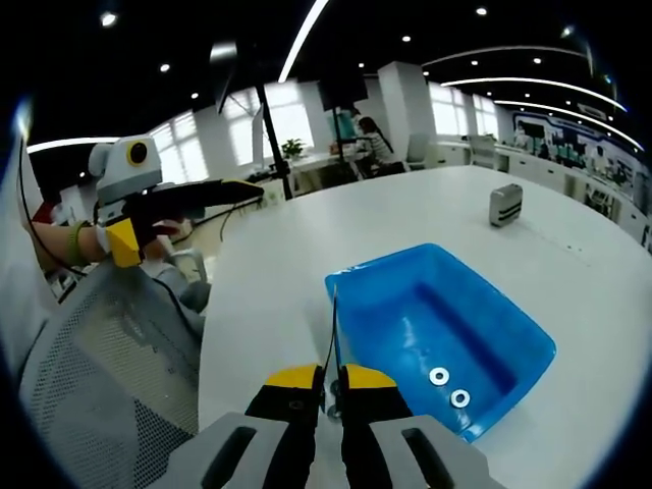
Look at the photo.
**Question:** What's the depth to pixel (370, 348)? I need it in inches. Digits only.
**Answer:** 6.8

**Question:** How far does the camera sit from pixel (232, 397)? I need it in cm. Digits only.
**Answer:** 14.8

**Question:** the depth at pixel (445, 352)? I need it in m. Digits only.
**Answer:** 0.149

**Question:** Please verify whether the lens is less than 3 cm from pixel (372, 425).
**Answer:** No.

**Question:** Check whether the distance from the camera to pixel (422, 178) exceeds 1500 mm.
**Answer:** No.

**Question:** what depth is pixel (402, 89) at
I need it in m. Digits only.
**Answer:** 2.792

